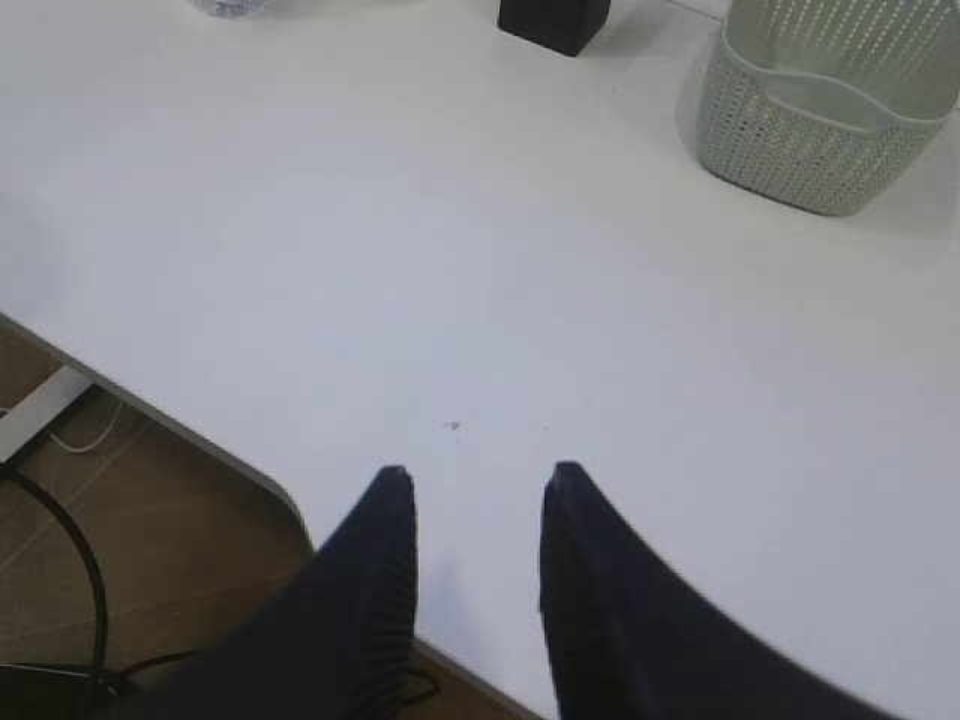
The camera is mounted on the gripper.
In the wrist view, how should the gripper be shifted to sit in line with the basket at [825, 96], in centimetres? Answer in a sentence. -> That's 21.6 cm to the right and 1.7 cm up.
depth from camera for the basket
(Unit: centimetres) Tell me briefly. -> Around 44.4 cm.
